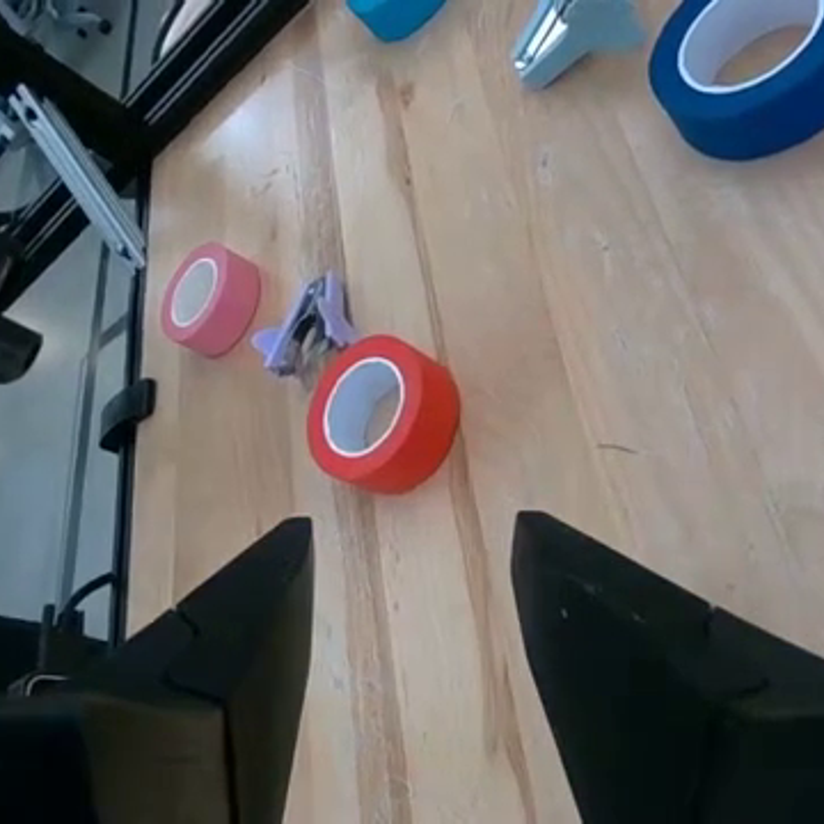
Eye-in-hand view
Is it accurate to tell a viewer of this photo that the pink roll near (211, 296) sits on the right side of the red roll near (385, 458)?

No.

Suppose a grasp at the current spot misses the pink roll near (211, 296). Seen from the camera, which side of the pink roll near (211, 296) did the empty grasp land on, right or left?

Right.

